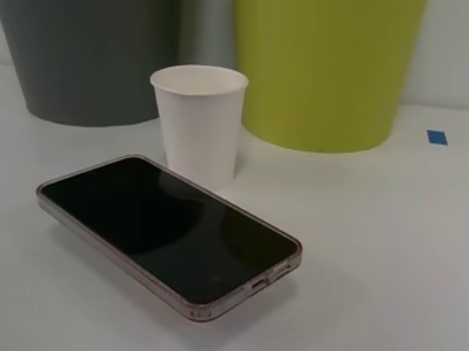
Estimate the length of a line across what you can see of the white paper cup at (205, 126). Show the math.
True size ≈ 5.8 cm
Opposite edges: (161, 120), (238, 132)
Apparent size = √((238 - 161)² + (132 - 120)²) = 78 px
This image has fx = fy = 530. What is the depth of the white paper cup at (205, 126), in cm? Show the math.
Depth = focal length · true size / apparent size = 530 · 5.8 / 78 = 39.4 cm
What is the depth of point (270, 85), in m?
0.474
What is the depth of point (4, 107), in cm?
53.7
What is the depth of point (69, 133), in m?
0.494
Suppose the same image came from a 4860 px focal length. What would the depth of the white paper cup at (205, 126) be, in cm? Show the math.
Depth = focal length · true size / apparent size = 4860 · 5.8 / 78 = 361.4 cm
